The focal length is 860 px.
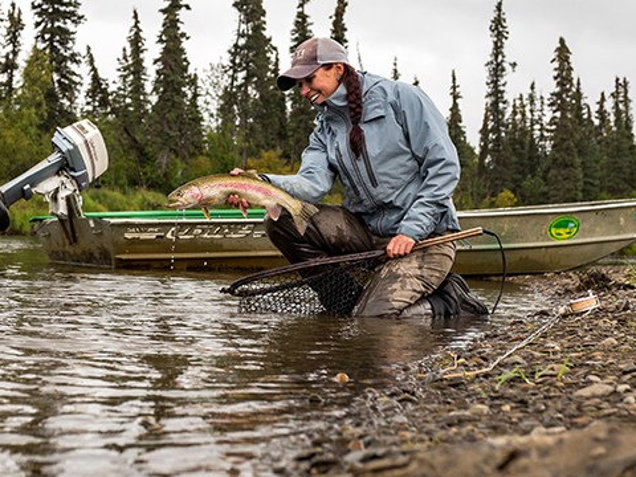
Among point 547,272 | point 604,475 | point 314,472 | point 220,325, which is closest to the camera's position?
point 604,475

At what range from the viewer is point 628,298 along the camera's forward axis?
9.77 metres

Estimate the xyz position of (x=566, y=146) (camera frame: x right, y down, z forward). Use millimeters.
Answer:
(21424, -8243, 79428)

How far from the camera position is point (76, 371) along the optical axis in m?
4.64

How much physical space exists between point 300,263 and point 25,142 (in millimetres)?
36682

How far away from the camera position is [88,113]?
228ft

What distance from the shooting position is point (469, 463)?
97.5 inches

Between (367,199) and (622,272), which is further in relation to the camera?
(622,272)

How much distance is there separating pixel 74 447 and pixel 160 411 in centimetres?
71

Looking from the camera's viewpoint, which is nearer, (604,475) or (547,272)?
(604,475)

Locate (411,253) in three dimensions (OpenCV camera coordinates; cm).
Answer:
(81, 13, 799)

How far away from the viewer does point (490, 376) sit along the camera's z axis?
487 centimetres

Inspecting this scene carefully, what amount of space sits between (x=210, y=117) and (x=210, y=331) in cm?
6354

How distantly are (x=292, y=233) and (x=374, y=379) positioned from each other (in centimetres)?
358

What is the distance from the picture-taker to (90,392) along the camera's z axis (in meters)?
4.10

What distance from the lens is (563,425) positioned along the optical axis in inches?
139

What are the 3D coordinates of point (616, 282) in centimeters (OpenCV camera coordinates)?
(439, 63, 1377)

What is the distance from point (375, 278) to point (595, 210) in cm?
975

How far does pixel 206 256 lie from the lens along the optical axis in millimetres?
15803

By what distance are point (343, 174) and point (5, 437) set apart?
5.47 m

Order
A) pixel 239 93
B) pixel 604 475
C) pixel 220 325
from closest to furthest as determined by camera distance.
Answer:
1. pixel 604 475
2. pixel 220 325
3. pixel 239 93

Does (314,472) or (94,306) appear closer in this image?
(314,472)

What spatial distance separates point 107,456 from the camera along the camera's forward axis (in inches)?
121
